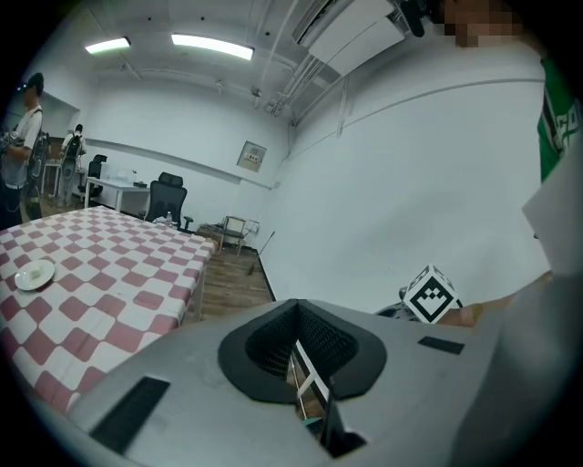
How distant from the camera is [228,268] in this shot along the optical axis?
195.8 cm

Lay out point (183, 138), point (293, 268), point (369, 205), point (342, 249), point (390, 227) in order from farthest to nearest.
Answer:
point (183, 138) > point (293, 268) > point (342, 249) > point (369, 205) > point (390, 227)

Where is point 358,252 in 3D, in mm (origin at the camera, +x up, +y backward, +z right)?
(-116, -770, 379)

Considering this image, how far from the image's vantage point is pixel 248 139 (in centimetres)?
241.6

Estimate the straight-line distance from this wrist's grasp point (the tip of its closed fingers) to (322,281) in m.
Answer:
0.940

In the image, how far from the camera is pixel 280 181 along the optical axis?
272.8 centimetres

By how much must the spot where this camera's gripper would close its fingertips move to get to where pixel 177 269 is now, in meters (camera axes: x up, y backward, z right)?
(-0.092, -0.329, -0.472)

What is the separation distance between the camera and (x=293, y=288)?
1.279 metres

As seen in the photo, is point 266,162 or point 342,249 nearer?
point 342,249

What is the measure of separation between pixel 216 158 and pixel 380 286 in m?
3.099

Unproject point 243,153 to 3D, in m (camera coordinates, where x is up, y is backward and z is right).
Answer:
(1.596, -2.466, -1.024)

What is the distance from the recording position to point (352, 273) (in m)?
0.769

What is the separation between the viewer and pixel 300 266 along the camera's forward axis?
1291 millimetres

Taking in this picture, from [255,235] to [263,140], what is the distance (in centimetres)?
207.8

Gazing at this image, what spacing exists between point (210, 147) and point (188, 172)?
670 millimetres

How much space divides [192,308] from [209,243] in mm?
775

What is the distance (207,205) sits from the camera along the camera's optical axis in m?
2.483

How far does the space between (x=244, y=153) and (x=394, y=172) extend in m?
2.722

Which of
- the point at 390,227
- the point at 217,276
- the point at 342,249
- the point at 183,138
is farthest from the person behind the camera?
the point at 183,138

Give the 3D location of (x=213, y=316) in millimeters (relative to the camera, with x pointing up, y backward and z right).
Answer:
(-770, -1052, -746)

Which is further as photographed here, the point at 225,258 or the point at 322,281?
the point at 225,258

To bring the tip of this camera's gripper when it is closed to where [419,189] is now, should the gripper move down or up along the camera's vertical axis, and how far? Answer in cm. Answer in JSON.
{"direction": "up", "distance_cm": 26.4}

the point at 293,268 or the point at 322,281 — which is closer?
the point at 322,281

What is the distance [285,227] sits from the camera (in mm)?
1857

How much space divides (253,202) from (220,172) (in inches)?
35.34

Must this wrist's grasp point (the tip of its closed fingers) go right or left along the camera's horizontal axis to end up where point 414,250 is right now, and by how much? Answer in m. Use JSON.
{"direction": "right", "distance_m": 0.522}

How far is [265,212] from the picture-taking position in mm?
2879
